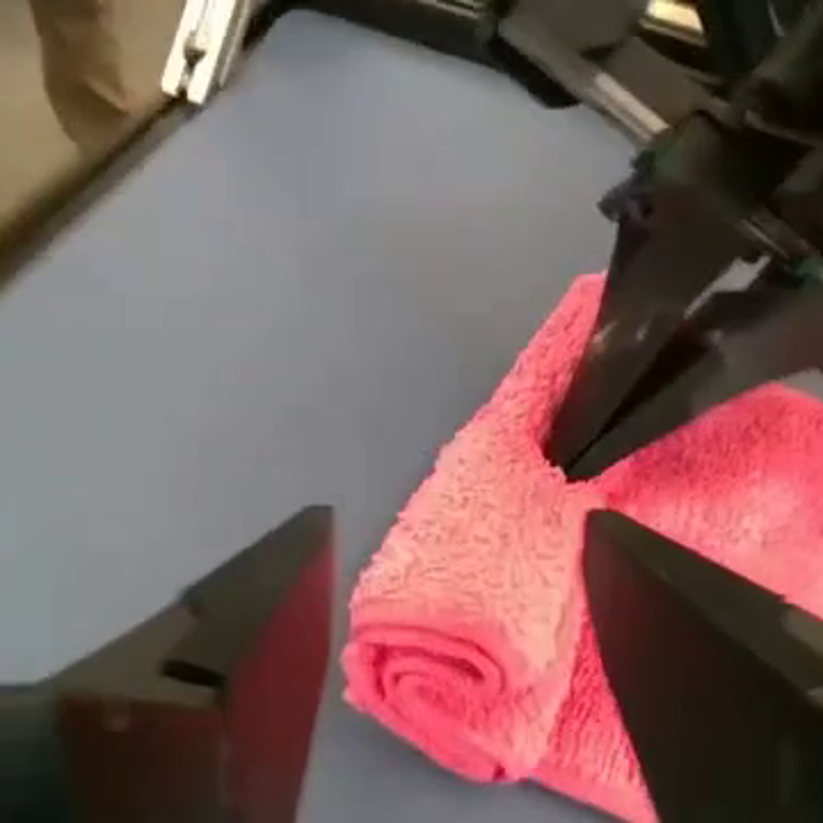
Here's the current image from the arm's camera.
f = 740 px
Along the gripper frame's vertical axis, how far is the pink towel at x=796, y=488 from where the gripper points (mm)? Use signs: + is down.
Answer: 38
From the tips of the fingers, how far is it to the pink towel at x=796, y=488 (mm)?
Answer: 148
